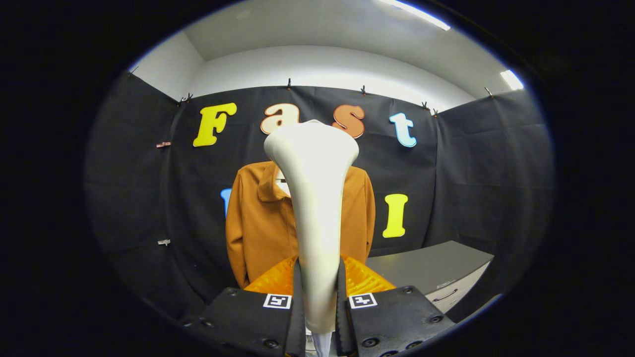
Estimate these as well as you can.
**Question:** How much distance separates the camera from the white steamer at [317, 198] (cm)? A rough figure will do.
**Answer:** 11 cm.

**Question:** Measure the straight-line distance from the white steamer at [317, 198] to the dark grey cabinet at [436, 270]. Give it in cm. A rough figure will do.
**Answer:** 56 cm.

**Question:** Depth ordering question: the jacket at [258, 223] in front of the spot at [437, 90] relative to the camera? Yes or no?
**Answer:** Yes.

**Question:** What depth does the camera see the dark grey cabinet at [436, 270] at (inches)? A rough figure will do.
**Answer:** 14 in.

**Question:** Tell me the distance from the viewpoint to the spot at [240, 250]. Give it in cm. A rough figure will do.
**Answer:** 38 cm.

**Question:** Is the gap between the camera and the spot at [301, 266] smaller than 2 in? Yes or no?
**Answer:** No.

